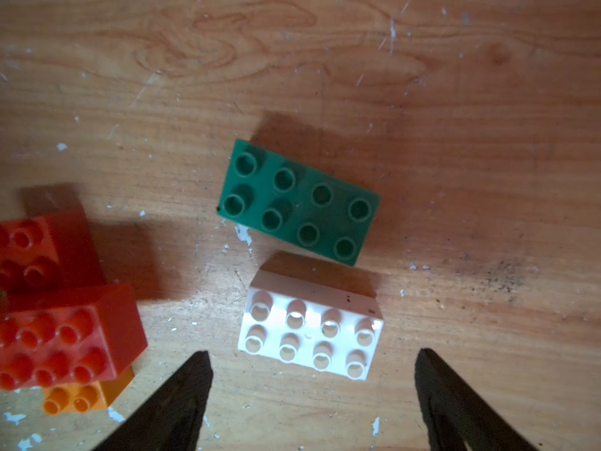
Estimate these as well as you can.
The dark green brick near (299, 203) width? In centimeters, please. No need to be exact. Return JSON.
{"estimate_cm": 3}
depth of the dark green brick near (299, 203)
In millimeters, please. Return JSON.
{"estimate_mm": 106}
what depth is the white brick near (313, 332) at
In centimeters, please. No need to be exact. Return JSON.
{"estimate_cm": 12}
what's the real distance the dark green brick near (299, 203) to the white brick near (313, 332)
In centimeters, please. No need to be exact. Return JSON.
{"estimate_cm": 6}
